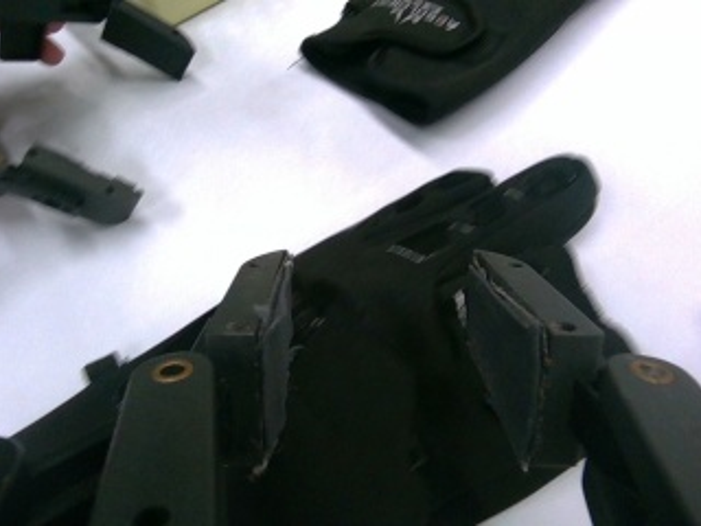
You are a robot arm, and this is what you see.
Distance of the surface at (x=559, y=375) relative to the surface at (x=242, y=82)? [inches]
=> 8.4 in
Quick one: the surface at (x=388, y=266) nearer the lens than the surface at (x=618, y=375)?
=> no
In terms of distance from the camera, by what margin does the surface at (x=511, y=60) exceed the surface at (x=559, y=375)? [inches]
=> 5.0 in
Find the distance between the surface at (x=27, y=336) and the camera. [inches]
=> 6.8 in
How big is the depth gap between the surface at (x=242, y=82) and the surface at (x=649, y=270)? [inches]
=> 3.0 in
